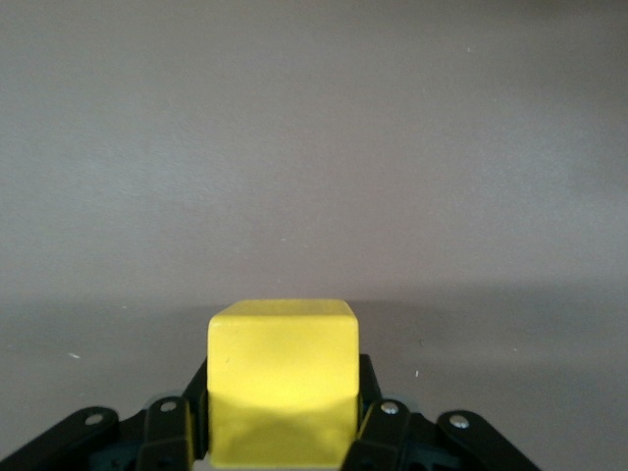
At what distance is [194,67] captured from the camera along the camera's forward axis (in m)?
0.215

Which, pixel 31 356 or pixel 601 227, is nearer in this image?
pixel 601 227

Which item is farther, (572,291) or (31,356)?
(31,356)

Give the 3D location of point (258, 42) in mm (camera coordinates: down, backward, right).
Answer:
(-109, -213, -33)

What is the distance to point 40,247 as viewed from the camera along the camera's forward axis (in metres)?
0.223

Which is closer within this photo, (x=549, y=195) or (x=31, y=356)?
(x=549, y=195)

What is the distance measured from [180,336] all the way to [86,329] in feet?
0.187

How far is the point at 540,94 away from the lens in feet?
0.666

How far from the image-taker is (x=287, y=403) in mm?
117

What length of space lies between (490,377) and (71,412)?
244 millimetres

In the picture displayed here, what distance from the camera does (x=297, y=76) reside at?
211mm

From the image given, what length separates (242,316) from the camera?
0.397 feet

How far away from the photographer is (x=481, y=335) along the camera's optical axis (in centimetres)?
20.7

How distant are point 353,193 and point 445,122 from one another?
0.064 meters

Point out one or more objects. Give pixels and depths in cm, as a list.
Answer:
- yellow block [282, 377]: 11.7 cm

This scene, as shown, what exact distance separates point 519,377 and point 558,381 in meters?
0.021

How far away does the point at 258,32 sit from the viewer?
0.697 feet

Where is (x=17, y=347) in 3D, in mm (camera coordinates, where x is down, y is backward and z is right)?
(66, -225, -179)
